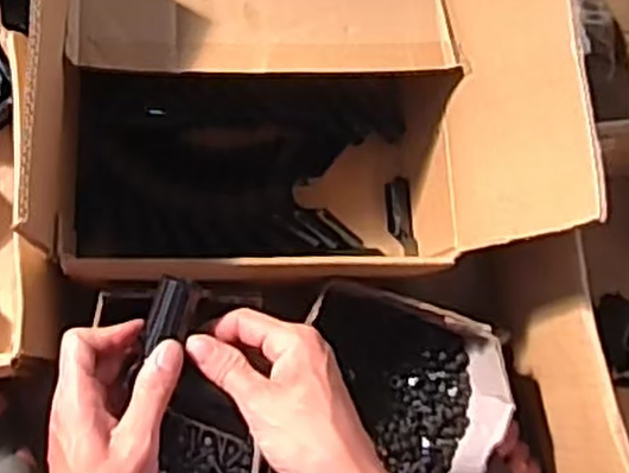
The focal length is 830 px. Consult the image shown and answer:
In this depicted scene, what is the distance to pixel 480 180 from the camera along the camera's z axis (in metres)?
0.65

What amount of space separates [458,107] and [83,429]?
380 mm

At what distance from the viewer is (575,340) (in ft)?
2.26

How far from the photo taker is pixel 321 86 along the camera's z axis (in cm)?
77.1

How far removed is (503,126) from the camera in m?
0.63

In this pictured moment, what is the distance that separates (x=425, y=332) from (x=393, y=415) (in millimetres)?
76

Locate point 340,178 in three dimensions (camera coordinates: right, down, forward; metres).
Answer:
(0.022, -0.055, 0.779)

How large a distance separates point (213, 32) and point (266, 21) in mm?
45

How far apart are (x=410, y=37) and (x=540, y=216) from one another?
0.17 metres

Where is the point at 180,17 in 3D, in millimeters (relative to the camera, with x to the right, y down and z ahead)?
(-106, -175, 641)

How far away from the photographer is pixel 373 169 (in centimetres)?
78.7

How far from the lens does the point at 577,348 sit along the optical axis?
2.256 feet

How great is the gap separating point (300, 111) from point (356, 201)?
0.322ft

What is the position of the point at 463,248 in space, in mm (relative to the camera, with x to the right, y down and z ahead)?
(111, 7, 664)

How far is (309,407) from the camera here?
1.587 ft

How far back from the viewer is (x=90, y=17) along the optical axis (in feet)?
2.04

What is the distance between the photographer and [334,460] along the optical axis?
1.565ft

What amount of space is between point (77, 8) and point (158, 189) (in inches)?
7.46
